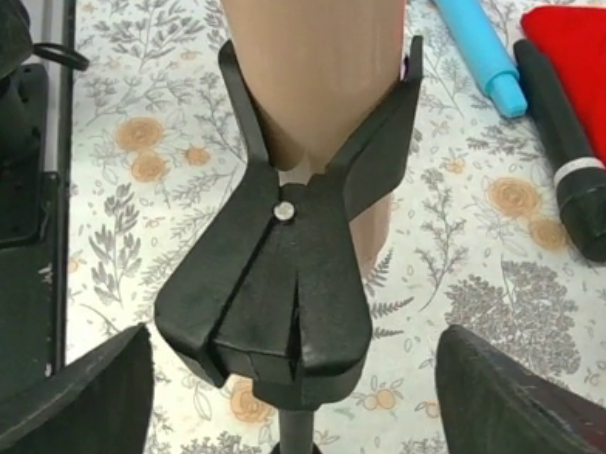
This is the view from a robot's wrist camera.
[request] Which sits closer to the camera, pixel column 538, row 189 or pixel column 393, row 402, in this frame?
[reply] pixel column 393, row 402
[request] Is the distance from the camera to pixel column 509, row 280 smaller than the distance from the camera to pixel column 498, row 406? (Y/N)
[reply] N
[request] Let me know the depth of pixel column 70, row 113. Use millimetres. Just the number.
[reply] 571
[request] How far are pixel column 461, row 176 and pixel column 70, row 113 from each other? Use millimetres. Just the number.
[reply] 330
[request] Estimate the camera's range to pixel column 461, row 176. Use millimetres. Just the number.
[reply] 524
